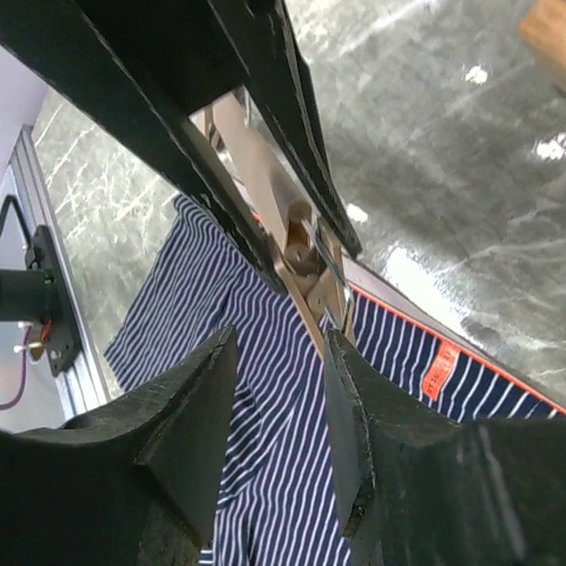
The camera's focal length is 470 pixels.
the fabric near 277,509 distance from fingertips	20 cm.
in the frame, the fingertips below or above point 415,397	Above.
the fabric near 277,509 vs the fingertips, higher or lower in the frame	Lower.
